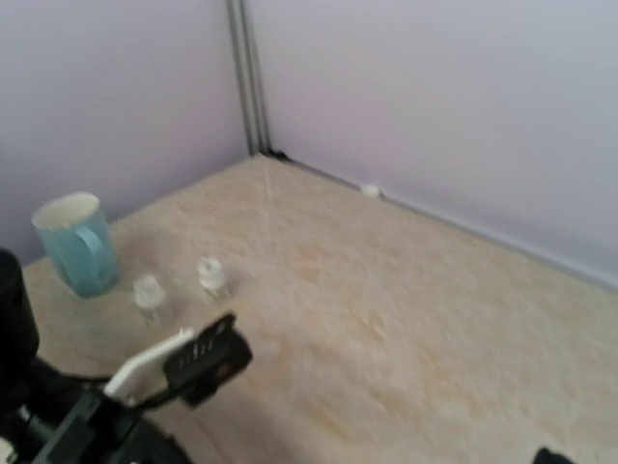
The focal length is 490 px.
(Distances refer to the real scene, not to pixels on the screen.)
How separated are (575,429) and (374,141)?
49.7 cm

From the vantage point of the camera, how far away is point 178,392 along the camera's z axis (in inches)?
10.93

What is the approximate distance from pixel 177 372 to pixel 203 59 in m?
0.669

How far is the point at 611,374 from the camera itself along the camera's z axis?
407 mm

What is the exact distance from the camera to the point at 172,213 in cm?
75.2

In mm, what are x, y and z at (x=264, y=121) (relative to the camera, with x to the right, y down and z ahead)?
(-77, -211, 926)

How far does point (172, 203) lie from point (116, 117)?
0.541 feet

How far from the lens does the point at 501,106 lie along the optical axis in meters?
0.556

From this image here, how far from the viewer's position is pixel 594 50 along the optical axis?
1.458 ft

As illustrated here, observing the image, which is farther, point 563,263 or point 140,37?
point 140,37

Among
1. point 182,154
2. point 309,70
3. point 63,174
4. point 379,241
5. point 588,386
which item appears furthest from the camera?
point 182,154

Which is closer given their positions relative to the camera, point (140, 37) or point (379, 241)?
point (379, 241)

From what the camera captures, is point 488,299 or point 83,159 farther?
point 83,159

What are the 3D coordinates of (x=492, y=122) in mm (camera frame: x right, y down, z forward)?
(231, -135, 574)

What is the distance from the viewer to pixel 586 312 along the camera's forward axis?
47.9cm

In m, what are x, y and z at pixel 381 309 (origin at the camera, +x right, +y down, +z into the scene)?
(0.084, 0.083, 0.523)

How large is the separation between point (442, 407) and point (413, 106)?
16.07 inches

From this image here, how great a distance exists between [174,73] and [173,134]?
0.344ft

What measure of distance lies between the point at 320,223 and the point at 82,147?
0.388 metres

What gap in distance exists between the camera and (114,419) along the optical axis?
24.4 centimetres

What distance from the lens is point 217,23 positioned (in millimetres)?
811

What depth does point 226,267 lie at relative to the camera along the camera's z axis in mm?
617

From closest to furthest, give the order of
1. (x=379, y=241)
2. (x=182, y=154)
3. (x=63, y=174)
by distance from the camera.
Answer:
(x=379, y=241)
(x=63, y=174)
(x=182, y=154)
